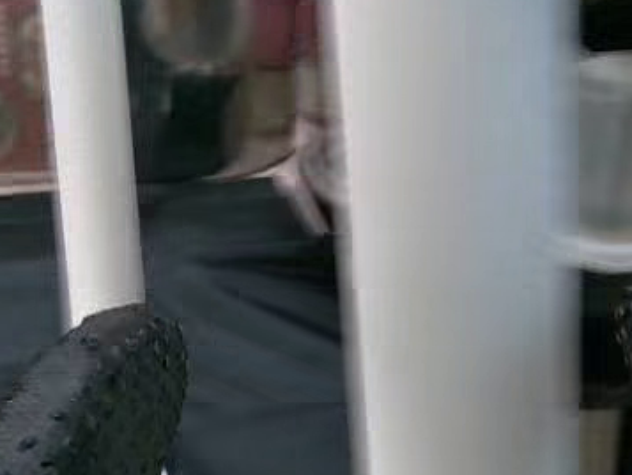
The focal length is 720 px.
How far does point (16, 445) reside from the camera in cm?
6.5

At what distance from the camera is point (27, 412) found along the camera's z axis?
0.069m

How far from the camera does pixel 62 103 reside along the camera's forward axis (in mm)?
334

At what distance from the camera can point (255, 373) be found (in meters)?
0.452

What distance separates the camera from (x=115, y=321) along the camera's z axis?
8.9 centimetres

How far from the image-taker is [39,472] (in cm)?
6.3

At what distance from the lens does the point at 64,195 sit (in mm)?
349

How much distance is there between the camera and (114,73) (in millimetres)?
335
